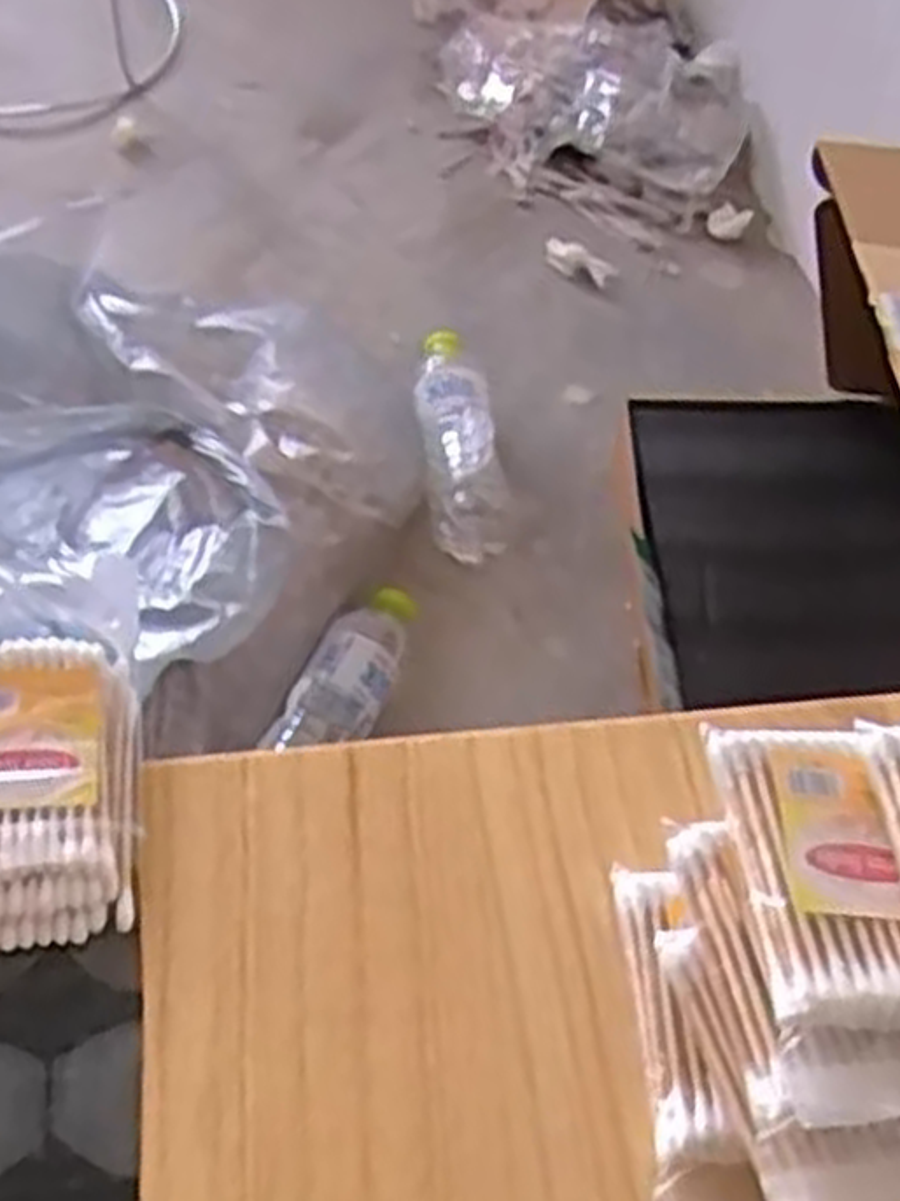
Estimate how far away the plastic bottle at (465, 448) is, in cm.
114.7
